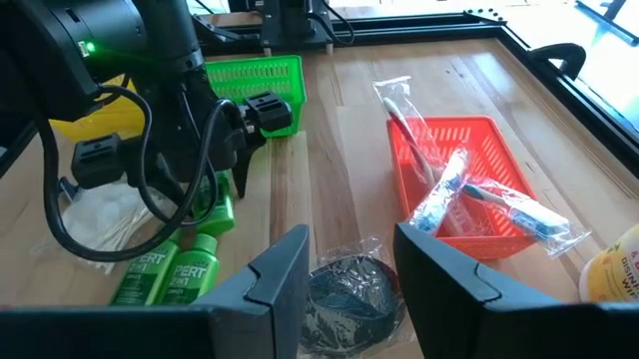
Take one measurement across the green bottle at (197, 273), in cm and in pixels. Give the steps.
Physical span ≈ 3.7 cm
Edge pixels: (173, 265), (214, 279)
Span in the image = sqrt((214 - 173)^2 + (279 - 265)^2) = 43 px
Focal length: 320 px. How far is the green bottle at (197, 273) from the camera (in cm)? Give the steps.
Distance from the camera = focal length * physical span / span in the image = 320 * 3.7 / 43 = 27.5 cm
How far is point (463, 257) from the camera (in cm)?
7.7
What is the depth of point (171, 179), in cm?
27.2
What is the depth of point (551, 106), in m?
0.444
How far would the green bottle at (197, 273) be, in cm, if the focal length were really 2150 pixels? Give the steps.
Distance from the camera = focal length * physical span / span in the image = 2150 * 3.7 / 43 = 185.0 cm
